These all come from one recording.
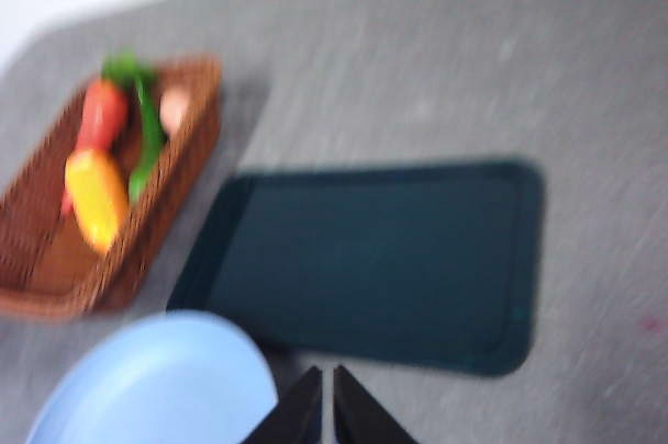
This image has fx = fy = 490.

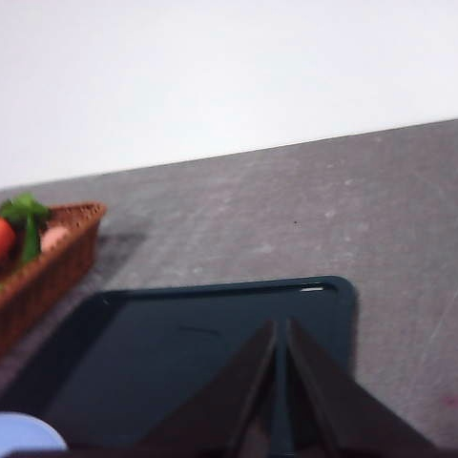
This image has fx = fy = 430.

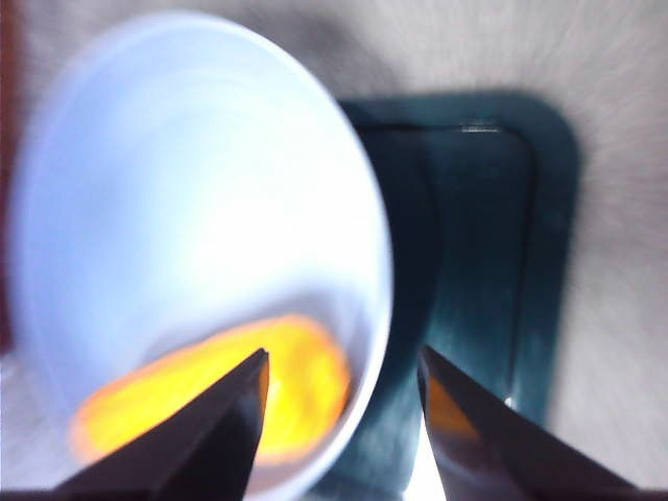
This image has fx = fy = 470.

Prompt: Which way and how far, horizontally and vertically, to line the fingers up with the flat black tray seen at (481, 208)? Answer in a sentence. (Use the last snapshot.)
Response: You point straight at the flat black tray seen at (481, 208) after moving 4.8 cm to the right and 2.6 cm up.

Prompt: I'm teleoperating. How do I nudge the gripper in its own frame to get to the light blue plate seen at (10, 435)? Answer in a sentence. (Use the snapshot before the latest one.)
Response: For the jaws to reach the light blue plate seen at (10, 435), they need to travel 17.7 cm to the left, 15.7 cm down and 10.9 cm forward.

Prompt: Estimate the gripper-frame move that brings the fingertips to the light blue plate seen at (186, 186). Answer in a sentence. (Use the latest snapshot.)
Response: The TCP reaches the light blue plate seen at (186, 186) after a tool-frame translation of 7.4 cm to the left, 1.9 cm up and 11.4 cm forward.

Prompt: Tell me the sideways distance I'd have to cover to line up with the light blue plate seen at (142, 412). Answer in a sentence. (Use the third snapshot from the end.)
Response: The sideways correction needed to align the end effector with the light blue plate seen at (142, 412) is 13.2 cm to the left.

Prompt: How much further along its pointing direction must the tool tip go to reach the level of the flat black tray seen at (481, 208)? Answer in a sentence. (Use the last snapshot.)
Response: The along-axis distance from the fingertips to the flat black tray seen at (481, 208) works out to 5.5 cm.

